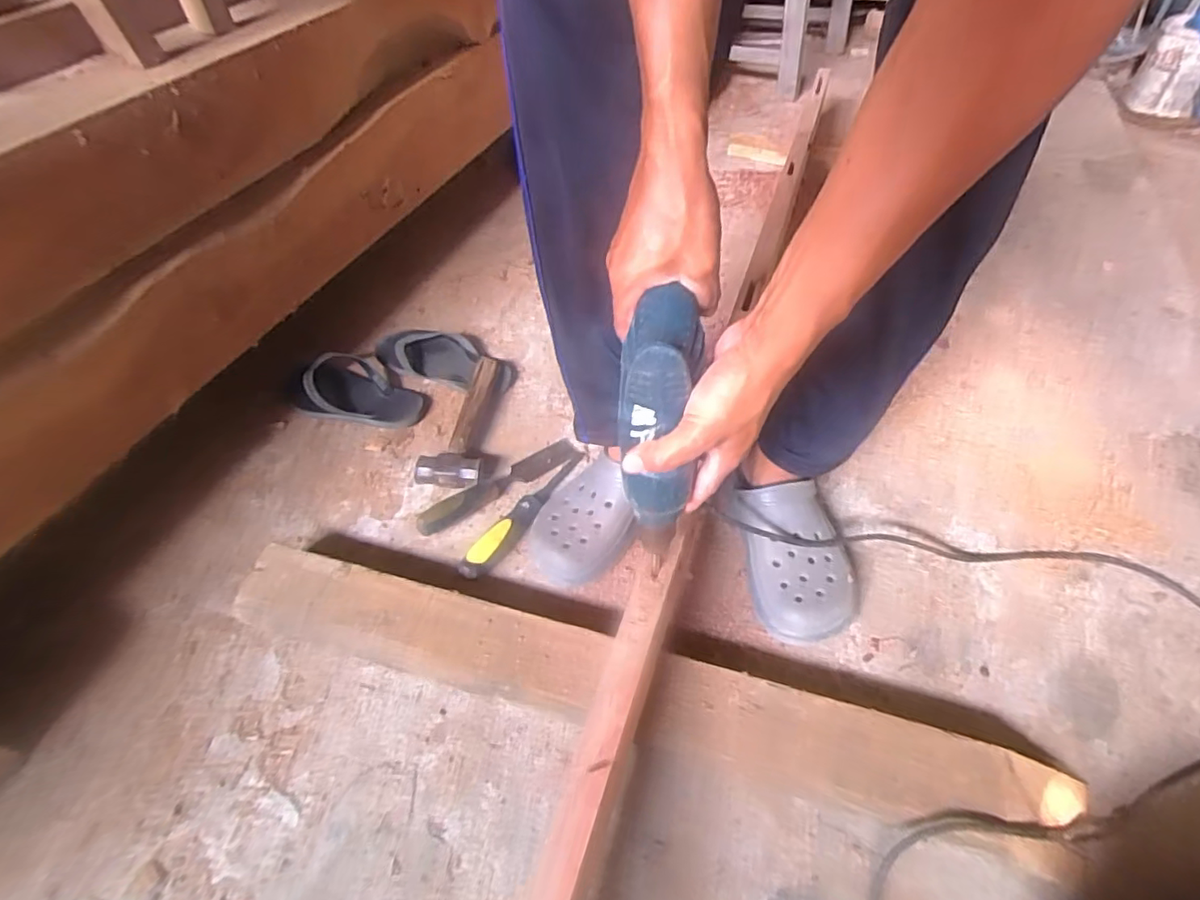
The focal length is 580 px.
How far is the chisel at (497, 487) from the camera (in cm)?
79.6
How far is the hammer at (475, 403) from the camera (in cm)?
86.8
